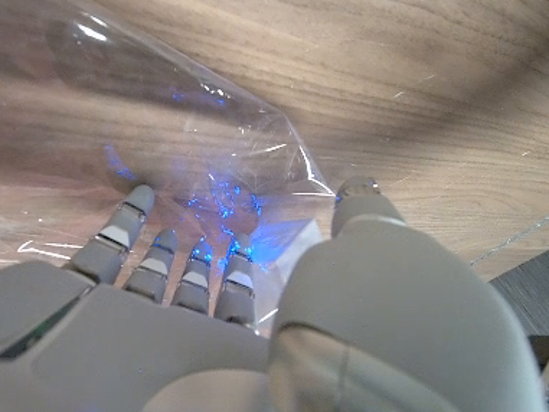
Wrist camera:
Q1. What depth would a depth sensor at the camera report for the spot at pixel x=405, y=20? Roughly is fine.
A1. roughly 0.16 m

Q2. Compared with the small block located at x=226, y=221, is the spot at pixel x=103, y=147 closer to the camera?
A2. yes

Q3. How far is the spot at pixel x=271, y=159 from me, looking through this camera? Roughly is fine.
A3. roughly 0.18 m

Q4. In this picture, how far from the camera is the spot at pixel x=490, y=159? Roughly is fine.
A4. roughly 0.29 m

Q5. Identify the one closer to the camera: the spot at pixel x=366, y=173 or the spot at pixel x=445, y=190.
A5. the spot at pixel x=366, y=173

